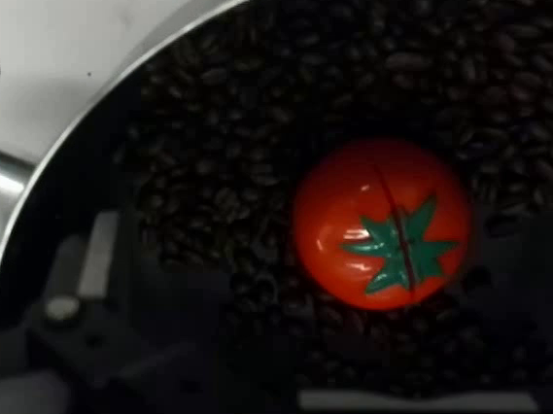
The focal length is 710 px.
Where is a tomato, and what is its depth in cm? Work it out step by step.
Position in the image: (379, 213)
Endpoints: (293, 224), (470, 224)
Apparent span = 470 - 293 = 177 px
Physical span ~ 5.8 cm
Depth = focal length * physical span / apparent span = 710 * 5.8 / 177 = 23.3 cm
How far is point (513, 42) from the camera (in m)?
0.232
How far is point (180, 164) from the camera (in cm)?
27.7
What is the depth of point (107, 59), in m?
0.280
